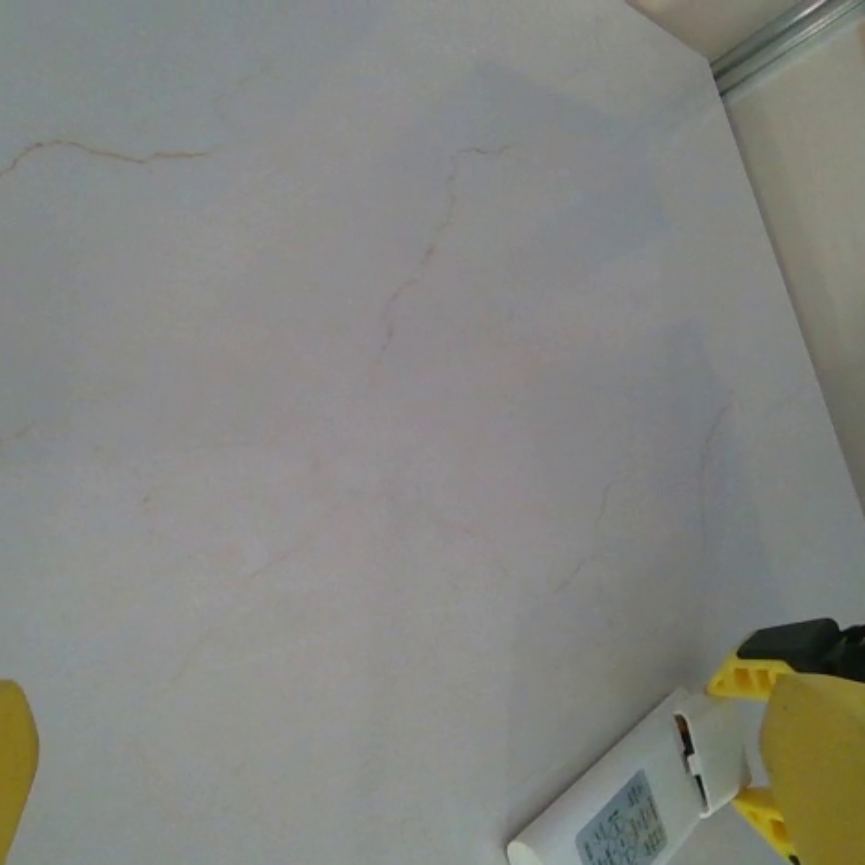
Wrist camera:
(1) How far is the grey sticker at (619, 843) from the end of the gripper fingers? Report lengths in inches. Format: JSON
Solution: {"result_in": 10.7}
